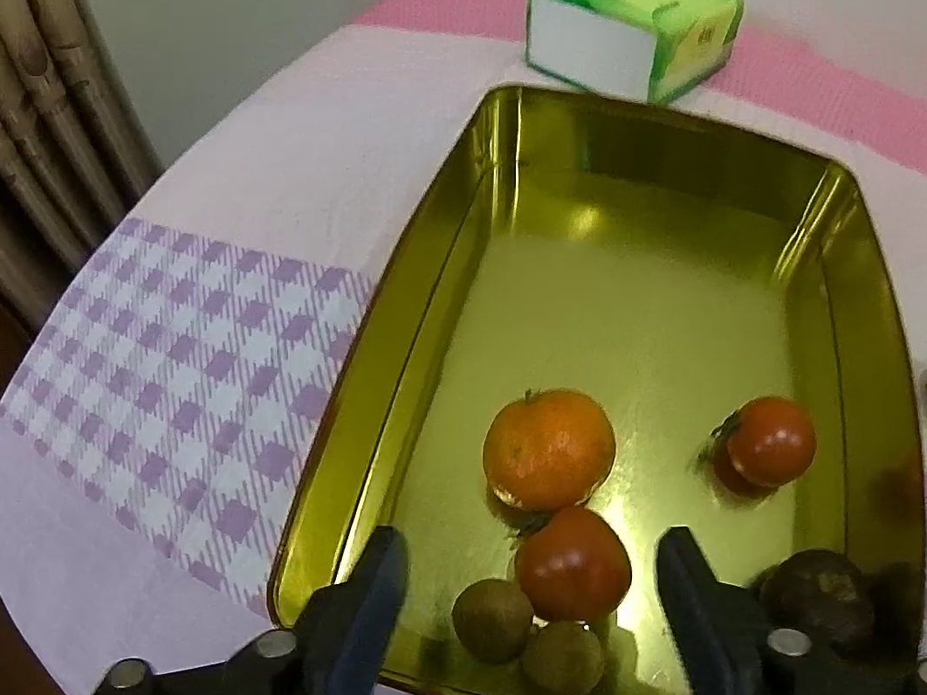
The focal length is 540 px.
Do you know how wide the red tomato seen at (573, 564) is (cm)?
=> 3.1 cm
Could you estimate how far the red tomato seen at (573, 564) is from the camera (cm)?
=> 14.3 cm
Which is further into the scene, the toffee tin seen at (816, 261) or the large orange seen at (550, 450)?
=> the toffee tin
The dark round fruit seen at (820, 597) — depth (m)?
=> 0.139 m
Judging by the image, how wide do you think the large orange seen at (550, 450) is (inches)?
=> 1.6 in
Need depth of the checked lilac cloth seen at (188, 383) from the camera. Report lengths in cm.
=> 19.5 cm
